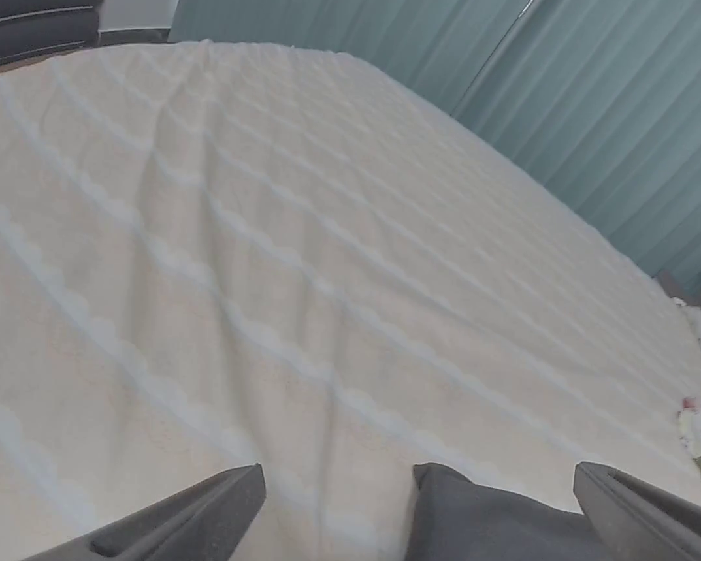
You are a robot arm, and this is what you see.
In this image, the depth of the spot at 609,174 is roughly 46.2 inches.
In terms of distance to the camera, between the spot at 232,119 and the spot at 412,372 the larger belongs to the spot at 232,119.
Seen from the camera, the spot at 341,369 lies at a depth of 9.4 inches.
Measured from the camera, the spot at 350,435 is 8.1 inches away.
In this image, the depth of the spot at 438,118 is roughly 38.4 inches.
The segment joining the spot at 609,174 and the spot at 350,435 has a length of 61.9 inches.
